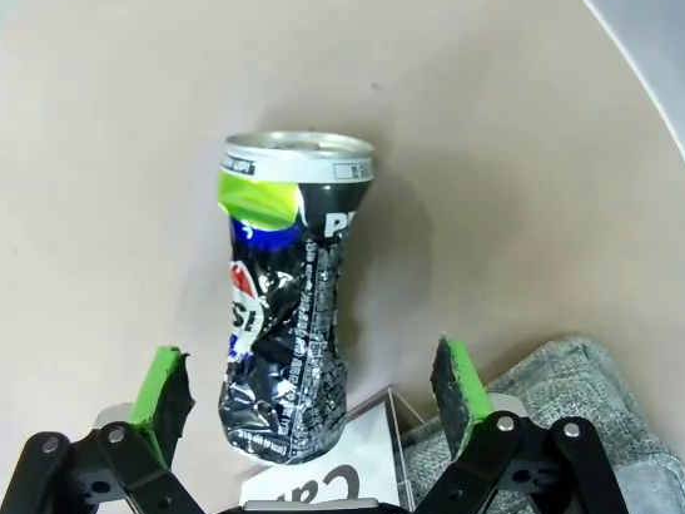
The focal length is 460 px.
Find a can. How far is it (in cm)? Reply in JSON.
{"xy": [291, 189], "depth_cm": 14.4}
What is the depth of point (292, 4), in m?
0.175
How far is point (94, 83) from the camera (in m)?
0.207
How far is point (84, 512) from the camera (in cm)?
8.8
